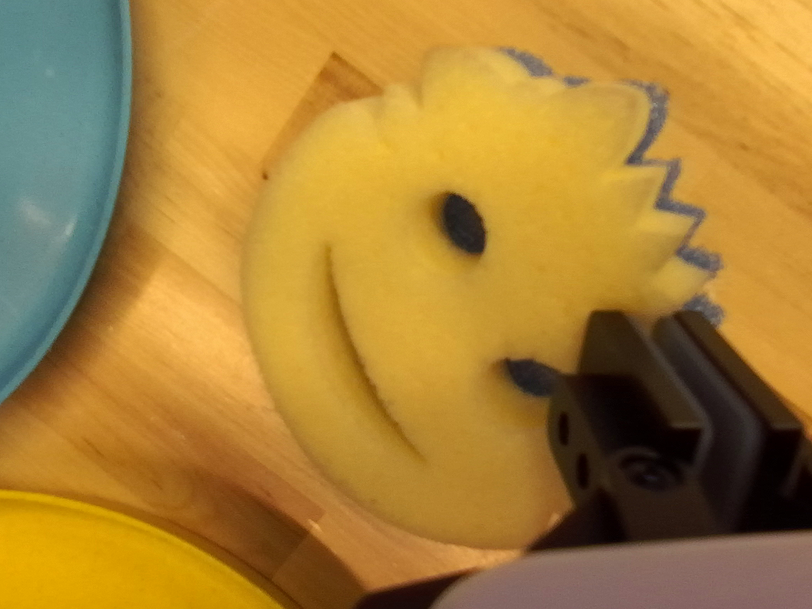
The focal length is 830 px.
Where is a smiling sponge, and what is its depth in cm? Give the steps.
Position in the image: (466, 222)
Opposite edges: (324, 470), (606, 83)
Size in the image = sqrt((606 - 324)**2 + (470 - 83)**2) = 479 px
Actual size ~ 11.1 cm
Depth = focal length * actual size / size in the image = 830 * 11.1 / 479 = 19.2 cm
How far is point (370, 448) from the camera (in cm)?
12.7
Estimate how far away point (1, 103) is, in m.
0.24
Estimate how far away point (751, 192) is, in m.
0.20
